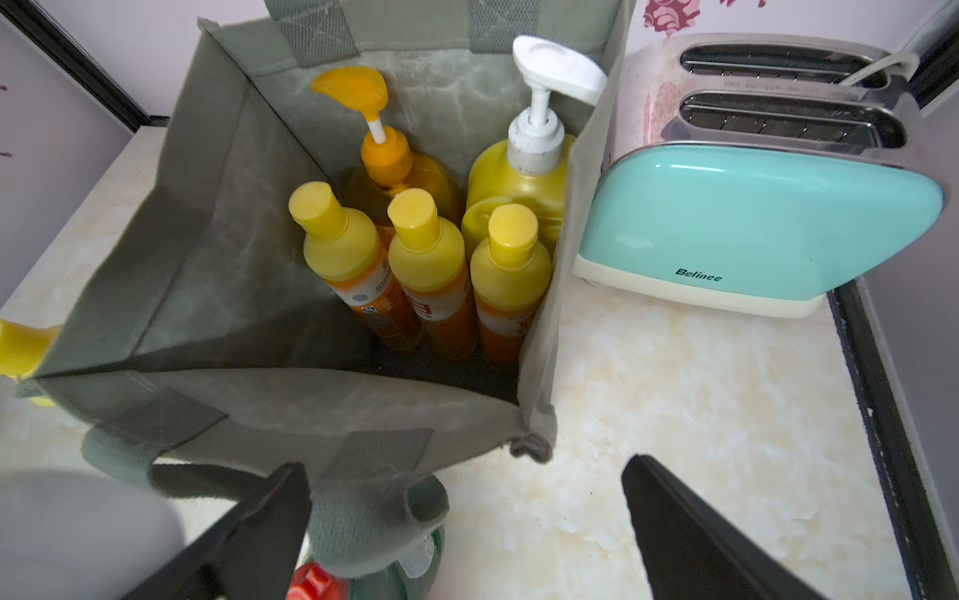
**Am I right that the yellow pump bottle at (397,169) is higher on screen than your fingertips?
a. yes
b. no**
a.

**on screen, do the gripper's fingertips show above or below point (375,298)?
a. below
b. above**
a.

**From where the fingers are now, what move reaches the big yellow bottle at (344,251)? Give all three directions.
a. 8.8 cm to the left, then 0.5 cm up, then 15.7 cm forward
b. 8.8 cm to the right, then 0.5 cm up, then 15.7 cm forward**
a.

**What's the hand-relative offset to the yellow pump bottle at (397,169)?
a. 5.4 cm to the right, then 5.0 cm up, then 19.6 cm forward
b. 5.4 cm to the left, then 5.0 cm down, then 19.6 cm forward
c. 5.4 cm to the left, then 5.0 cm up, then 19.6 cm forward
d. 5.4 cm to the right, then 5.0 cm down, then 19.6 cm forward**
c.

